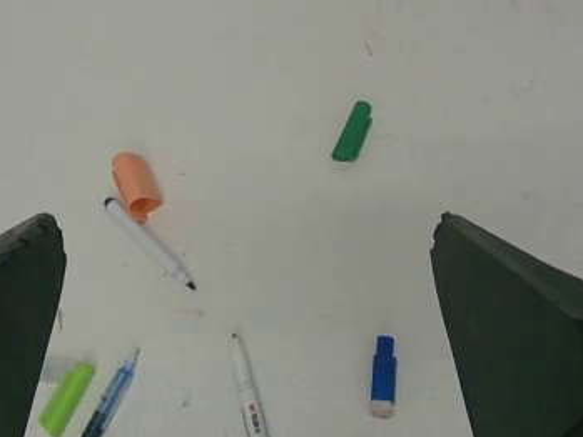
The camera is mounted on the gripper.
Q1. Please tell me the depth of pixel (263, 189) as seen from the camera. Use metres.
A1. 0.408 m

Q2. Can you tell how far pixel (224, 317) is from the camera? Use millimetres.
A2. 382 mm

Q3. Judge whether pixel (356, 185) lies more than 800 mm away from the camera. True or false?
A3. false

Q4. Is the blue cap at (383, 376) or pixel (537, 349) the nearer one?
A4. pixel (537, 349)

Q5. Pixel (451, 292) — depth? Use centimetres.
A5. 14.1 cm

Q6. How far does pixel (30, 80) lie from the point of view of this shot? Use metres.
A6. 0.475 m

